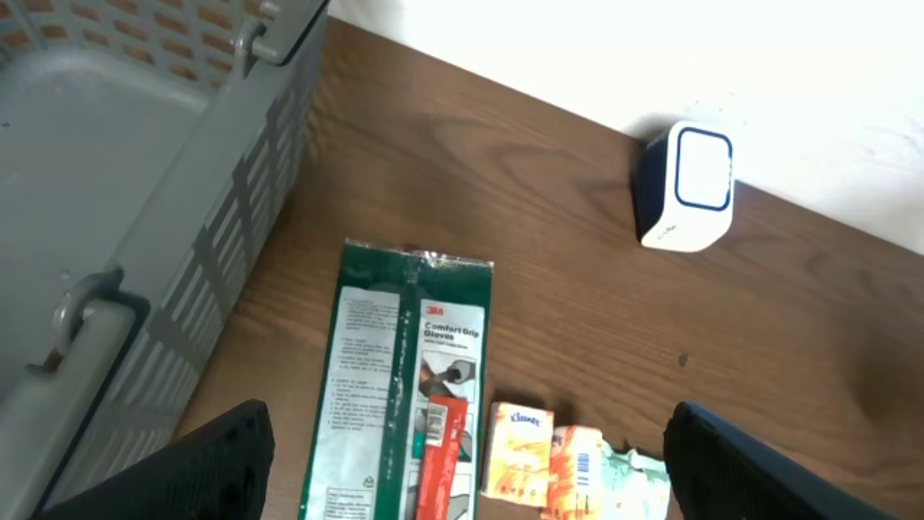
the package at column 412, row 301 left/right of gripper: left
the package at column 412, row 301 forward offset from the gripper tips along the approach axis: 11.5 in
